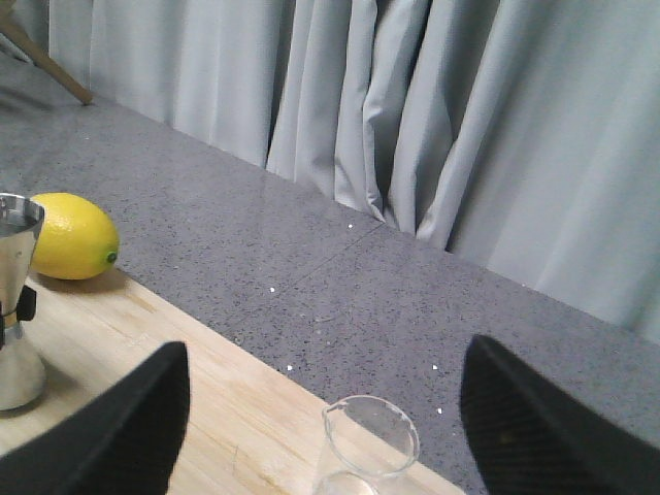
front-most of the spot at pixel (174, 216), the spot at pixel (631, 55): spot at pixel (631, 55)
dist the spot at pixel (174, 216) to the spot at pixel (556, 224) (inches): 16.7
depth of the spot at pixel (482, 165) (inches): 23.5
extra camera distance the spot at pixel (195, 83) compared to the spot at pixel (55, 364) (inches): 16.9
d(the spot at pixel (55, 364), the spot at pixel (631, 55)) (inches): 21.7
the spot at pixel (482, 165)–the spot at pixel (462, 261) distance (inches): 4.6
